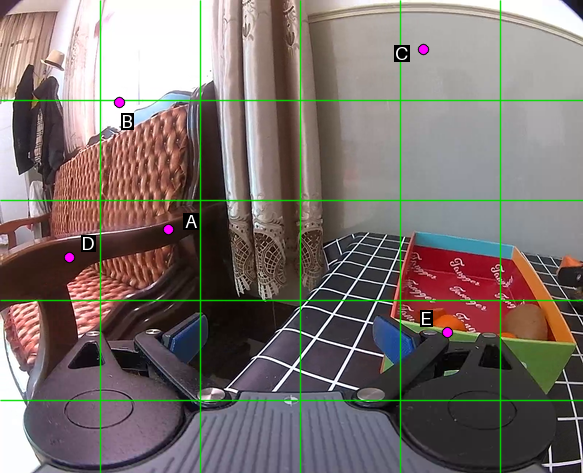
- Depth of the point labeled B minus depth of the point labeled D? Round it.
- Around 30 inches.
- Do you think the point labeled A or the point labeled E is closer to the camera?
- The point labeled E.
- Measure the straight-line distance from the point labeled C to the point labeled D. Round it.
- Around 31 inches.
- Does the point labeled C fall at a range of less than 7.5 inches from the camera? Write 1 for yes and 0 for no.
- 0
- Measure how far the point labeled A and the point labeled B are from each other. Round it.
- Around 46 inches.
